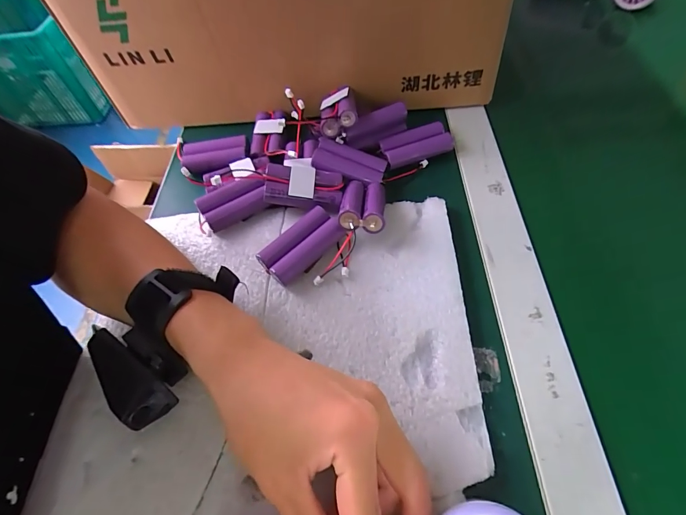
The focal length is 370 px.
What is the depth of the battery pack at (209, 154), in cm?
38.2
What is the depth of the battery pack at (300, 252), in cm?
29.6
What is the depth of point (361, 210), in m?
0.303
